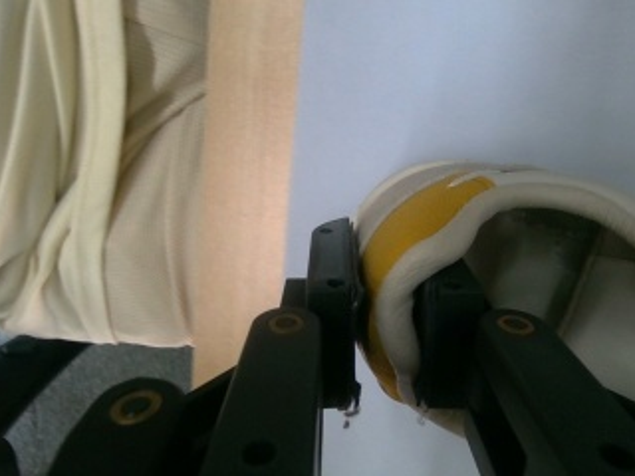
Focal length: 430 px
How far does the camera sit from pixel (274,282) in m? Answer in JSON.
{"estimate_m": 0.183}
Find the distance between pixel (423,338) and pixel (421,76). I need it in m. Answer in JSON.
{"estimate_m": 0.094}
What depth does the camera see pixel (304,191) at in m? Answer in JSON.
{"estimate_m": 0.155}
What's the distance from my viewpoint to pixel (282,189) in m? Answer in JSON.
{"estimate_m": 0.176}
